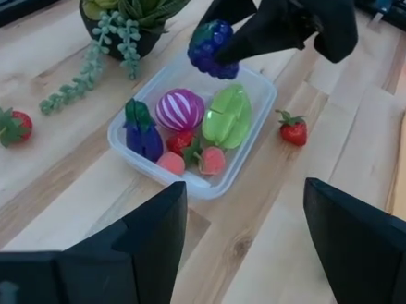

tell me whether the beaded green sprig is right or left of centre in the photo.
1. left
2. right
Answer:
1
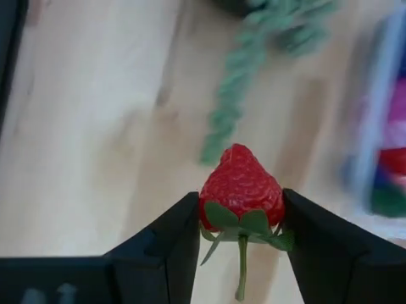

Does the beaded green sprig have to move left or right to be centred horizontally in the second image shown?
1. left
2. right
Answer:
1
